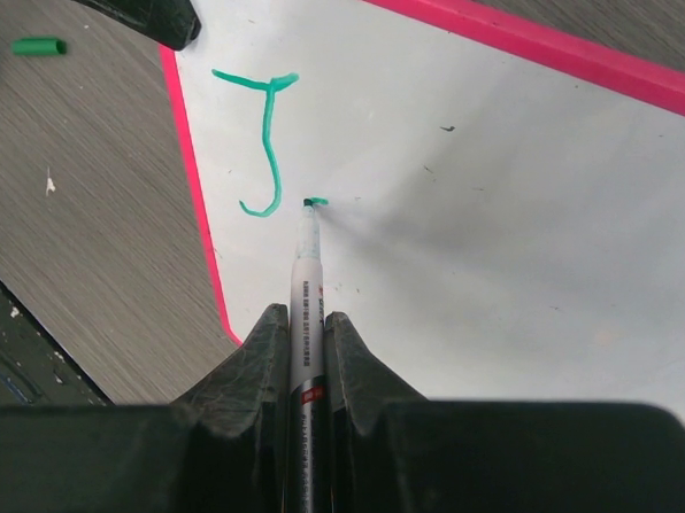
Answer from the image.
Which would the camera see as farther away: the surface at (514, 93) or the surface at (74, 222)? surface at (74, 222)
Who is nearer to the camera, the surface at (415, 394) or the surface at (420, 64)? surface at (415, 394)
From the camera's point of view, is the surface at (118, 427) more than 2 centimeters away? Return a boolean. True
